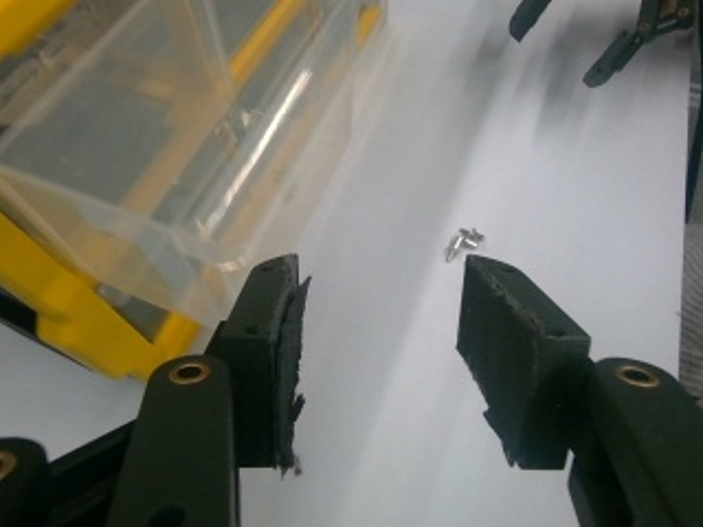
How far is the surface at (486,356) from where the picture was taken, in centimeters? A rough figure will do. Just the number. 9
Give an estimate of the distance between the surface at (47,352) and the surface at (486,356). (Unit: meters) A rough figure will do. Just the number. 0.32
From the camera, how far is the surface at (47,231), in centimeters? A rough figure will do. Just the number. 16
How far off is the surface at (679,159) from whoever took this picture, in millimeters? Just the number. 384
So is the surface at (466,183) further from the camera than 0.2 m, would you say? yes
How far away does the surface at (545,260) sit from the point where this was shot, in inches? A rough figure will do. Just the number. 13
